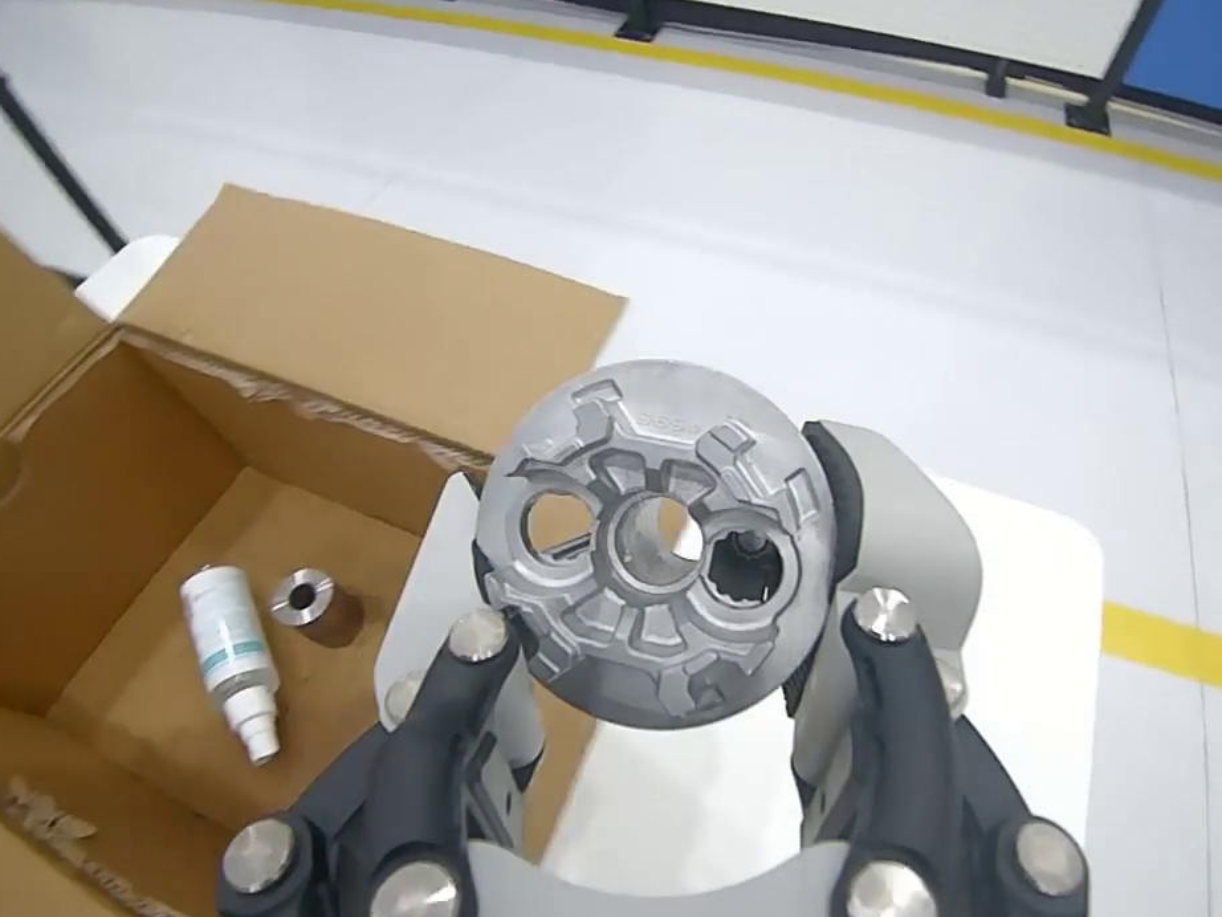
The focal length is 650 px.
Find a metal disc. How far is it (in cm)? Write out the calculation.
Position in the image: (651, 486)
Edge pixels: (655, 359), (655, 729)
Span in the image = 729 - 359 = 370 px
Physical span: about 5.9 cm
Depth = focal length * physical span / span in the image = 650 * 5.9 / 370 = 10.4 cm
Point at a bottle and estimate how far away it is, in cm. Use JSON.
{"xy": [228, 655], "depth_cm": 37.7}
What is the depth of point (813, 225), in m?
1.64
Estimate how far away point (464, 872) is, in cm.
6.0
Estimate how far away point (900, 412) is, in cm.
131.4
